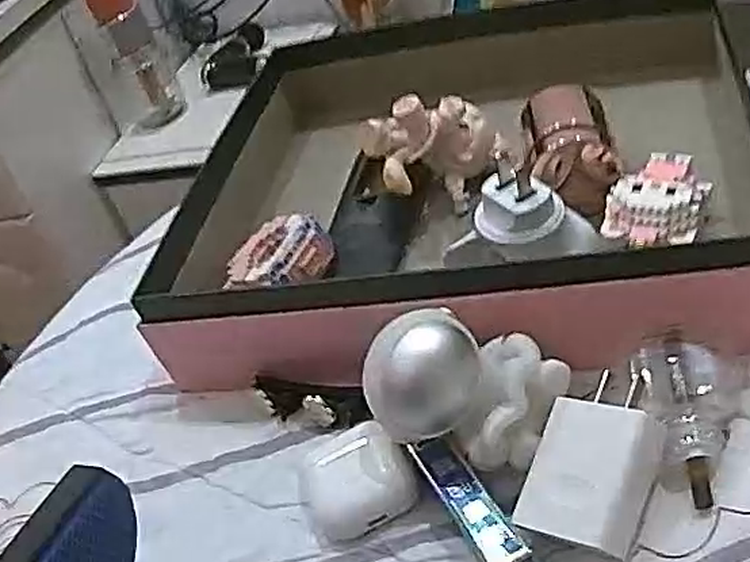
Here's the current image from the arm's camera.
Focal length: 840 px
> In a list sorted by decreasing x-coordinate, would an object exactly at the image centre come after or before the pink box at (494, 321)? Format: JSON
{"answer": "after"}
> If this image were displayed mirrored, would the part of the pink box at (494, 321) show up on the right or left half? Format: JSON
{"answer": "left"}
> To check whether a tray fits between them, you run a ruler from the blue stick-shaped pack toward the white charger. Which way in the picture does it point, left or right? Format: JSON
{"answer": "right"}
> Starting from the centre of the picture, which direction leads away from the white charger, right or left? Format: JSON
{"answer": "left"}
